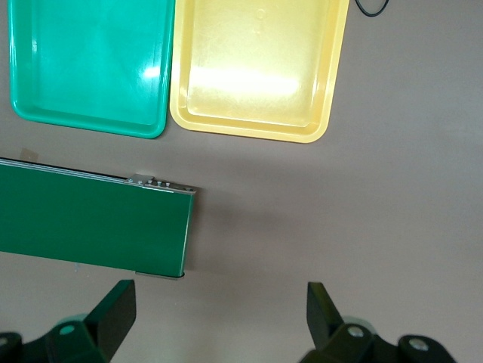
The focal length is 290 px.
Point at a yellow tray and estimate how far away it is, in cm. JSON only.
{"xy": [261, 69], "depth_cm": 49.3}
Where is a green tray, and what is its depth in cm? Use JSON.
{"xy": [91, 64], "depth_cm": 48.5}
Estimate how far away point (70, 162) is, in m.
0.522
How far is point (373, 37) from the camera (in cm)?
48.6
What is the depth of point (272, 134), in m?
0.496
